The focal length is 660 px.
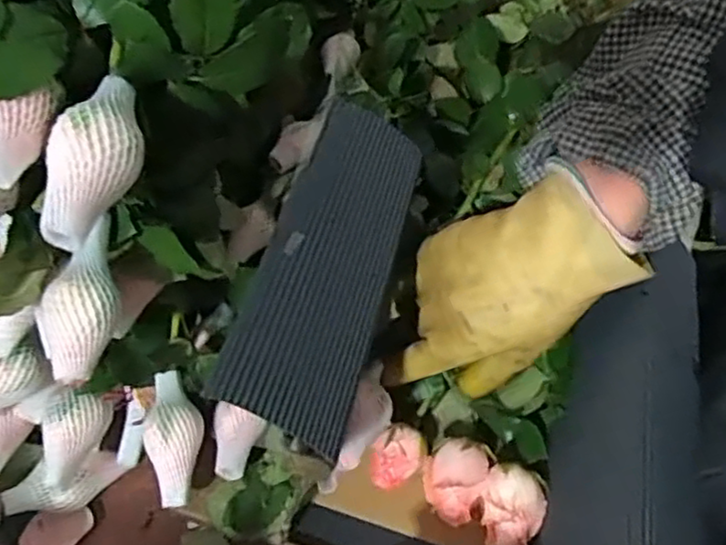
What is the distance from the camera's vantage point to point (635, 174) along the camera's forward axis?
33.4 cm

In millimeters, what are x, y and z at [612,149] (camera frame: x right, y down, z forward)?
(125, -62, 332)

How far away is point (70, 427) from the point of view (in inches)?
15.69

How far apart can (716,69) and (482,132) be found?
0.377m

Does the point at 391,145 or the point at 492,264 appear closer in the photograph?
the point at 492,264

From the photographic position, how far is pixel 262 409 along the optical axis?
282mm

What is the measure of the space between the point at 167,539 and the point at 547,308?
0.951ft

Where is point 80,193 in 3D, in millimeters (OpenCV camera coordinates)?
(-109, -31, 257)

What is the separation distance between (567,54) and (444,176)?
19.3cm

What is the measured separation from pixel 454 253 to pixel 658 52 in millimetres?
151

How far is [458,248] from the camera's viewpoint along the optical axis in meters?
0.379

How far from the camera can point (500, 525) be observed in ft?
1.319

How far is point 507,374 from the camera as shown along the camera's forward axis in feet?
1.325

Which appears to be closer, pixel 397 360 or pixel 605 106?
pixel 605 106

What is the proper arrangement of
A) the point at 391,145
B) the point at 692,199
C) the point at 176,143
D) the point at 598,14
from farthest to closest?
the point at 598,14, the point at 176,143, the point at 391,145, the point at 692,199

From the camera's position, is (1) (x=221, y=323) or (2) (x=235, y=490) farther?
(1) (x=221, y=323)

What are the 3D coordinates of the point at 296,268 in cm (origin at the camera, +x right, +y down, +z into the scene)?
(-3.3, -0.2, 32.9)

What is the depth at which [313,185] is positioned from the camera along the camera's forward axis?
368mm

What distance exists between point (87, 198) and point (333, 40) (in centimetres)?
38.5

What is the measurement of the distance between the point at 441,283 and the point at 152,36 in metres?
0.201

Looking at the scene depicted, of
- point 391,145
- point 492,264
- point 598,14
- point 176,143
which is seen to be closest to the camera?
point 492,264

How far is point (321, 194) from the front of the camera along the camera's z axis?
0.367 m

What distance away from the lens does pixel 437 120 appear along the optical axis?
0.630 meters
